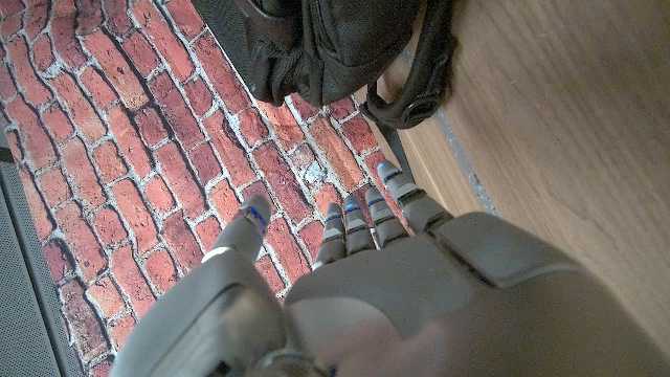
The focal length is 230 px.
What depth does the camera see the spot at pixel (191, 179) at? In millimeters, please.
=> 559 millimeters, roughly.
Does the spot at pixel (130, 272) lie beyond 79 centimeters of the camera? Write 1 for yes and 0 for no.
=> 0
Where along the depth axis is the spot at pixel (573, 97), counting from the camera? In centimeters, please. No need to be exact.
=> Around 13 centimeters.
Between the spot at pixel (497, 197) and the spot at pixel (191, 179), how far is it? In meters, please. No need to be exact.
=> roughly 0.60 meters
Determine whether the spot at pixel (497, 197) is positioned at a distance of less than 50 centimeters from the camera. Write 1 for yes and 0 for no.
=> 1
